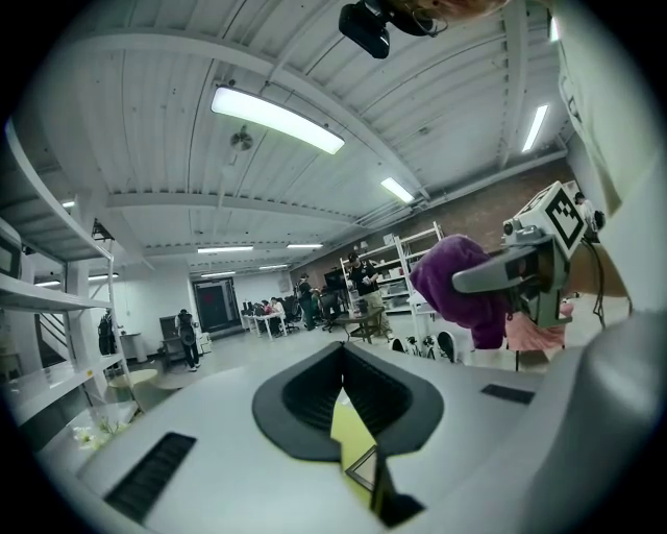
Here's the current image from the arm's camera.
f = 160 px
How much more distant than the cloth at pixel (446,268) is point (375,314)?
by 2.24 meters
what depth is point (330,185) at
Point (330,185) sits about 2.56 meters away.
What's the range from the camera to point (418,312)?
I'd estimate 2.01 meters.
